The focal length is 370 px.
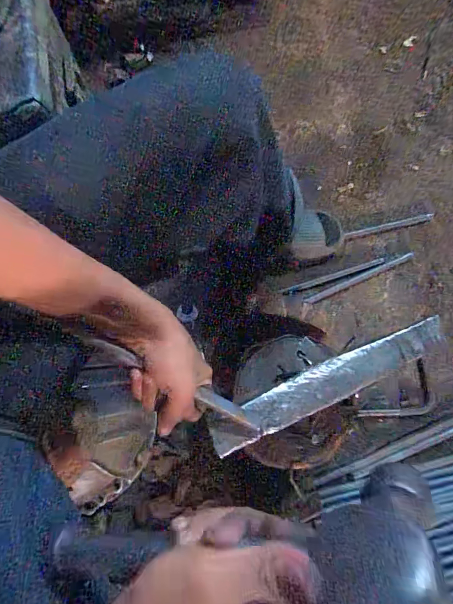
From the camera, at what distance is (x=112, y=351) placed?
1.141ft

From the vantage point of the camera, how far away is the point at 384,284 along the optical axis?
82.0 centimetres

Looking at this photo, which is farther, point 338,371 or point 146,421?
point 338,371

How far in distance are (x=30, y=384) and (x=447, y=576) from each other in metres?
0.772

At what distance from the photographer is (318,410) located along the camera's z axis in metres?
0.423

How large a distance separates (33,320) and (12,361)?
3.6 cm

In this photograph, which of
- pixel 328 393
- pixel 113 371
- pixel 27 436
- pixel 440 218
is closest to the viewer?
pixel 27 436

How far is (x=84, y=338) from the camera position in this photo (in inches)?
13.19

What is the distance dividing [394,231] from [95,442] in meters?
0.765

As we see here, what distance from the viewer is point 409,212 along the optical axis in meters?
0.840

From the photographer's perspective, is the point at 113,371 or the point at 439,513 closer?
the point at 113,371

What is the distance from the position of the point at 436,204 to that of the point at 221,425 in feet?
2.376

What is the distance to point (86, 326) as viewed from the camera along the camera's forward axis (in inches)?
13.07

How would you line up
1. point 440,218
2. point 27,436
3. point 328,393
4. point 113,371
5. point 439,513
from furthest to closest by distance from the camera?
1. point 440,218
2. point 439,513
3. point 328,393
4. point 113,371
5. point 27,436

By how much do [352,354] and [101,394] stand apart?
28.2 cm

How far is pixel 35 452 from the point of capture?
301mm

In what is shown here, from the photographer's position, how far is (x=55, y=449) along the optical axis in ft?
1.015

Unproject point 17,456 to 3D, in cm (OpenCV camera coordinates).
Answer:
(-16.4, 12.1, 29.4)

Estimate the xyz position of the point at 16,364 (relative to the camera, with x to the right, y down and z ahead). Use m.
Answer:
(-0.172, 0.051, 0.307)

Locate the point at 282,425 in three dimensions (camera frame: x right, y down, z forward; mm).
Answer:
(62, 136, 412)

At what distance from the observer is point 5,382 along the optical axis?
301 millimetres

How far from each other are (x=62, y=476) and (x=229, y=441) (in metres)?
0.166

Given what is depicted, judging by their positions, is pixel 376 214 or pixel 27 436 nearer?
pixel 27 436
